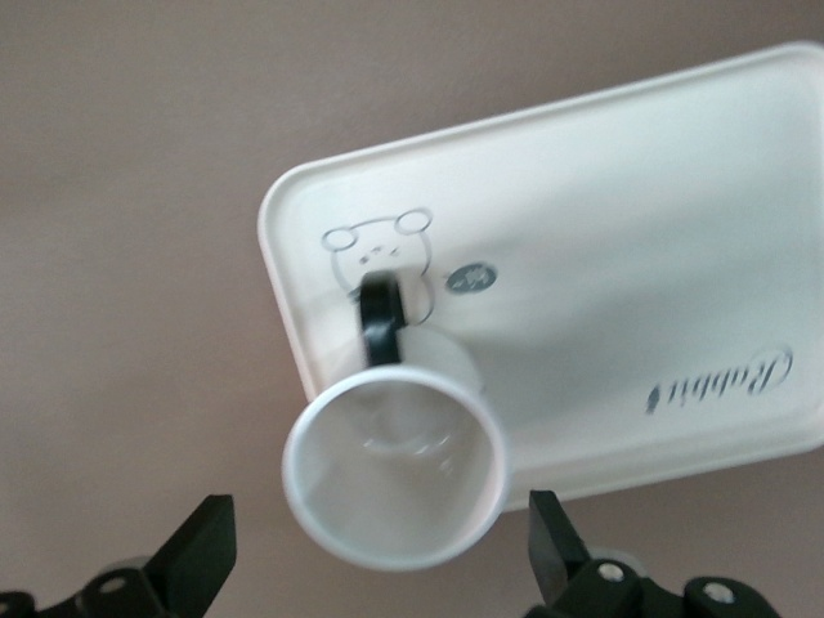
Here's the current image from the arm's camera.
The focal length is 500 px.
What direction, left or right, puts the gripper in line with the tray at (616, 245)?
Right

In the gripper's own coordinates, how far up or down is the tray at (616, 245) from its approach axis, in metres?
Up 0.090 metres

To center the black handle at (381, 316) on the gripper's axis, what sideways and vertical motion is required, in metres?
Left 0.004 metres and up 0.057 metres

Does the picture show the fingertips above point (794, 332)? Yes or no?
No

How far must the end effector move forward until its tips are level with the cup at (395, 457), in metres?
0.126 metres

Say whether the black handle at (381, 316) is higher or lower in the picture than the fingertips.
Higher

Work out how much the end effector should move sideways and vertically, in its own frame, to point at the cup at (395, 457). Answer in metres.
Left 0.002 metres and down 0.033 metres

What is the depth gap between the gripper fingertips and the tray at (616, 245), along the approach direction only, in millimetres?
117 millimetres

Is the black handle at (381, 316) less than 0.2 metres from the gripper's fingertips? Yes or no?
Yes

